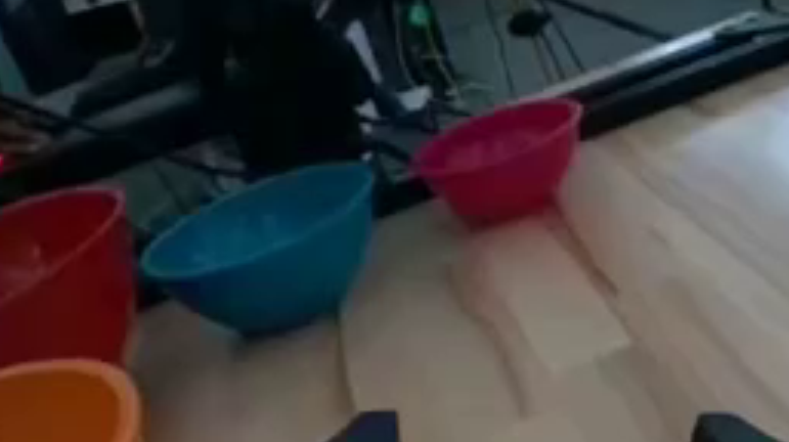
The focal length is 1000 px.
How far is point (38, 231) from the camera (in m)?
0.564
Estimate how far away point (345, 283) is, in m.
0.610
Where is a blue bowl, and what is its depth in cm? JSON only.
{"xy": [256, 259], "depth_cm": 56.3}
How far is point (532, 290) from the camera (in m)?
0.548
